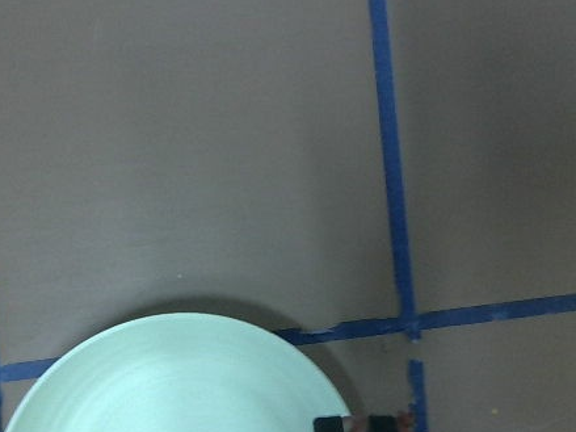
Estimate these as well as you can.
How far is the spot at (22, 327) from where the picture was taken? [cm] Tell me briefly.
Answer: The spot at (22, 327) lies at roughly 35.1 cm from the camera.
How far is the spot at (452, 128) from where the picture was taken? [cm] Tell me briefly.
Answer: The spot at (452, 128) lies at roughly 35.0 cm from the camera.
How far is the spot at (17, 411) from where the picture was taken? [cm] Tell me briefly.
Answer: The spot at (17, 411) lies at roughly 32.1 cm from the camera.
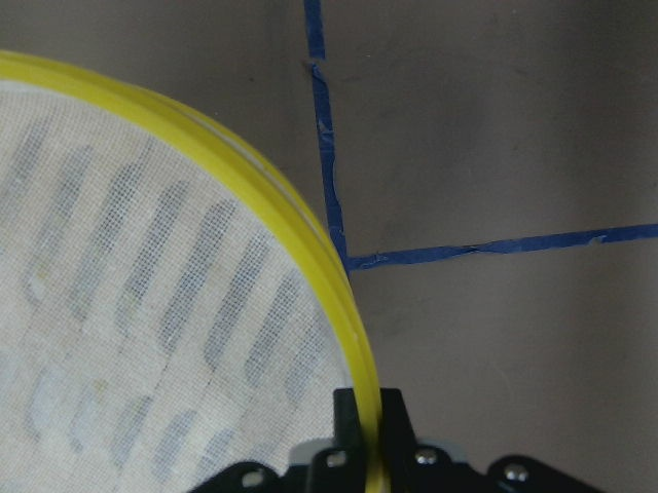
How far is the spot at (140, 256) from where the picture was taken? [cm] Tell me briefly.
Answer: The spot at (140, 256) lies at roughly 15.5 cm from the camera.
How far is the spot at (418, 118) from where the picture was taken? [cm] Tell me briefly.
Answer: The spot at (418, 118) lies at roughly 31.0 cm from the camera.
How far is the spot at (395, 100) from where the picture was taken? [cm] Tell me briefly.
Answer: The spot at (395, 100) lies at roughly 30.7 cm from the camera.
